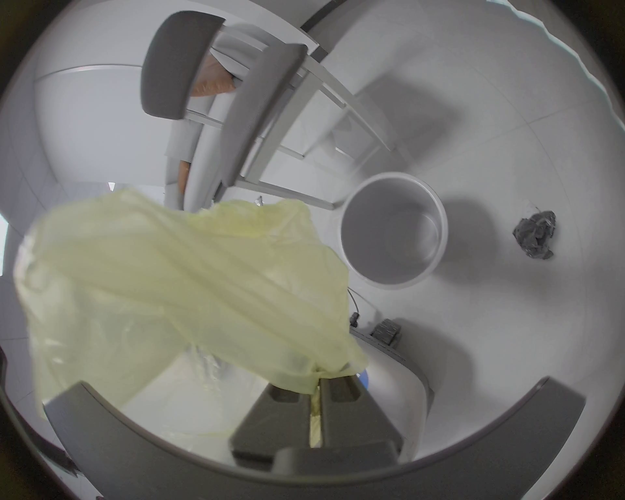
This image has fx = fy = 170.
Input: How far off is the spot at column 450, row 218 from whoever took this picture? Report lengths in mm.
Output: Maybe 391 mm.
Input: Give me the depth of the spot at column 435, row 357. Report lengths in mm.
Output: Somewhere near 399 mm.
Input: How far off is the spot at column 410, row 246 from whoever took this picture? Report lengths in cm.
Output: Looks like 47.4 cm.
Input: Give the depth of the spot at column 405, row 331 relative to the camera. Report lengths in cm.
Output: Approximately 47.9 cm.
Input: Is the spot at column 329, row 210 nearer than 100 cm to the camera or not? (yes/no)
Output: Yes.
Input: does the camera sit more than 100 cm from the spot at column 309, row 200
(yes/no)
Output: No.
